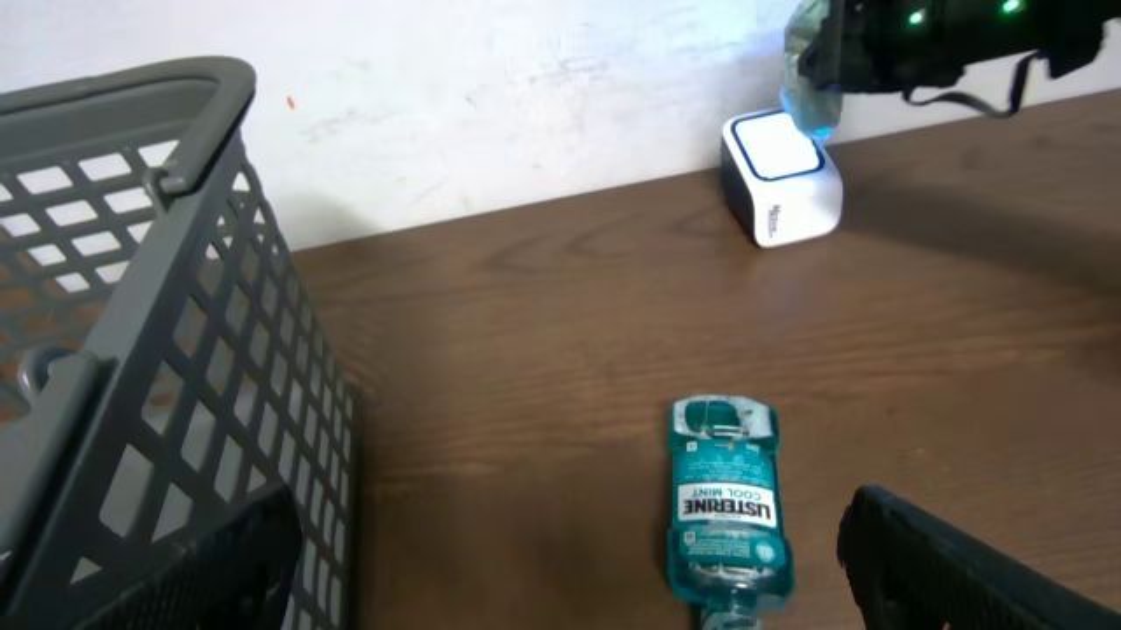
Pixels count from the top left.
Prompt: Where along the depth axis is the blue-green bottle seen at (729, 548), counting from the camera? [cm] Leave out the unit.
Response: 32.4

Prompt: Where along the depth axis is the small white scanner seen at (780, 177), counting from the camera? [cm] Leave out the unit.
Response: 53.3

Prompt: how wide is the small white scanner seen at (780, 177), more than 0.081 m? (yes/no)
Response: Yes

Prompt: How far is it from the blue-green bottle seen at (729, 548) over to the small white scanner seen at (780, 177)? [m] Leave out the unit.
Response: 0.353

